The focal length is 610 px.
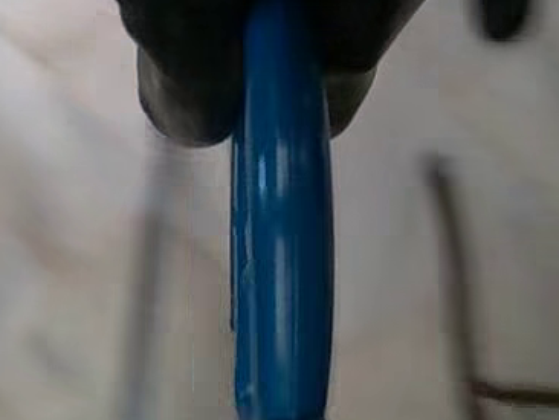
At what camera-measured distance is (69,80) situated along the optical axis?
0.584 meters

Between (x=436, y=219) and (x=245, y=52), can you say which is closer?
(x=245, y=52)

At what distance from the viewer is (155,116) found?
8.9 cm

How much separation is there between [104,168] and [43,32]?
14.6 centimetres

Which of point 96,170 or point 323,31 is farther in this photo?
point 96,170

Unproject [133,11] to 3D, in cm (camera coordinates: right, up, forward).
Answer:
(-1.6, 2.2, 6.5)

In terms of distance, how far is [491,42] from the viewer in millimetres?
609

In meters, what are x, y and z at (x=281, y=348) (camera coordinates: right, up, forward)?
(0.000, -0.014, 0.064)

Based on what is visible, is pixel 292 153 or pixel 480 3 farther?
pixel 480 3

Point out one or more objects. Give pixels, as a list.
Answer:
- blue hanger (281, 255)

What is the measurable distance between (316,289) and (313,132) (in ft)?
0.055

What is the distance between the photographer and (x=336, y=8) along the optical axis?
0.223 feet

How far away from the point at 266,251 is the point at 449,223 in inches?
23.23

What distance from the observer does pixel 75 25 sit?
1.883ft

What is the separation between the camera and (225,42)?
6.7cm

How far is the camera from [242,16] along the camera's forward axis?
6.6 cm

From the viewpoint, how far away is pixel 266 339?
2.55 inches
